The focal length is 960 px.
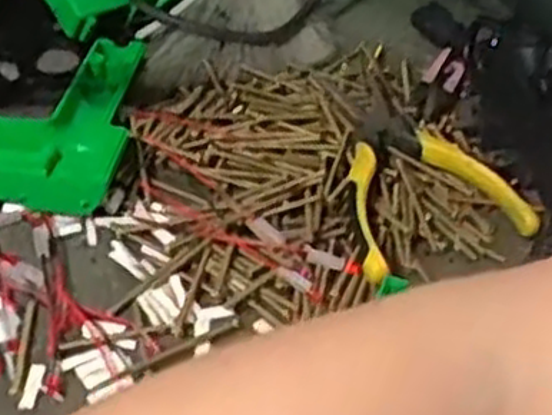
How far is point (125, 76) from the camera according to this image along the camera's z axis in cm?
58.1

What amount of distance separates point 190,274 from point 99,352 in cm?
6.6

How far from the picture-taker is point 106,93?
57.4cm

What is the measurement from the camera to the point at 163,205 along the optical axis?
52.4cm

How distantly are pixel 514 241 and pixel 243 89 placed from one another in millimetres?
185

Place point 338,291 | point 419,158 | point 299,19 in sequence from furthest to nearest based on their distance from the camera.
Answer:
point 299,19
point 419,158
point 338,291

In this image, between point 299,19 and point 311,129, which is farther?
point 299,19

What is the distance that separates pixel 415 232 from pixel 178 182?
13.6 cm

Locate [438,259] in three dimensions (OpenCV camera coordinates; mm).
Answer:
(85, 27, 502)

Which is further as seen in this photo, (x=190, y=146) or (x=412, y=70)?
(x=412, y=70)

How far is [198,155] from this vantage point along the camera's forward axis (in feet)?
1.806

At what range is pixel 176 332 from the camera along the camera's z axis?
0.461 meters

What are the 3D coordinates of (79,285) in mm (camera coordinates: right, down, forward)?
(-99, 39, 486)

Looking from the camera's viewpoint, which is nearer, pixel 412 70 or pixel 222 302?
pixel 222 302

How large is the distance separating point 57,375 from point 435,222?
0.685 feet

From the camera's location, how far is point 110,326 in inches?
18.19

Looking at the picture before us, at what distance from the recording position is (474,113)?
0.570 meters

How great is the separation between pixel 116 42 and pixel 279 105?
124 millimetres

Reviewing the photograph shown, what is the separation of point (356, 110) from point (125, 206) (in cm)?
14.1

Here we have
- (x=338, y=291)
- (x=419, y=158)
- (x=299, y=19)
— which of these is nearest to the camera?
(x=338, y=291)

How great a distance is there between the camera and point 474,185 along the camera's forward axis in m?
0.523

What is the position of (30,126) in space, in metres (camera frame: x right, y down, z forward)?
(-0.138, -0.046, 0.538)

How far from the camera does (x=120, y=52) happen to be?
603mm
